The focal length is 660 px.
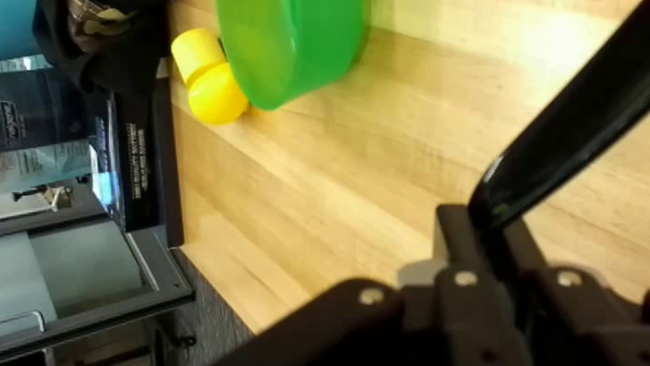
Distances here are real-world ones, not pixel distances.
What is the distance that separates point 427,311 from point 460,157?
0.212 m

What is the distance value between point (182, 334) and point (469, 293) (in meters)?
4.614

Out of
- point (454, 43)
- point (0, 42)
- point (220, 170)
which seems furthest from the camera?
point (0, 42)

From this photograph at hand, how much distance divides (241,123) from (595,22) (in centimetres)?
34.5

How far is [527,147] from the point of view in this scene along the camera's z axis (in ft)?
0.439

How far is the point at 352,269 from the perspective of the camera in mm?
440

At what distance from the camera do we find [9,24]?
2.302 feet

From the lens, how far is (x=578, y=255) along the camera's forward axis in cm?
27.4

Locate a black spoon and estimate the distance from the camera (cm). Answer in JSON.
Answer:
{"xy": [648, 69], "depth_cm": 10.9}

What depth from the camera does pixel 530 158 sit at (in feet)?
0.437

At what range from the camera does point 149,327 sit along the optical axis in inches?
175.85

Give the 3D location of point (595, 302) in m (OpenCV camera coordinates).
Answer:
(0.049, 0.022, 0.116)

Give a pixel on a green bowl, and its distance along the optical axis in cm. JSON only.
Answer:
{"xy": [335, 5], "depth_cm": 34.4}

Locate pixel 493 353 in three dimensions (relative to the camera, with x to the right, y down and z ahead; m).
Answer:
(0.025, 0.025, 0.095)

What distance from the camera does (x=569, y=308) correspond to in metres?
0.115

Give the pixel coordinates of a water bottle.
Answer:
(28, 112)

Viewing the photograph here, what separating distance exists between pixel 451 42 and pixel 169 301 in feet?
12.351

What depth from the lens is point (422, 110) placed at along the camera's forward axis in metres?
0.345

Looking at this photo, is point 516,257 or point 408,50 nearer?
point 516,257

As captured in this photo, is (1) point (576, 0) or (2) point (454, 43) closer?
(1) point (576, 0)
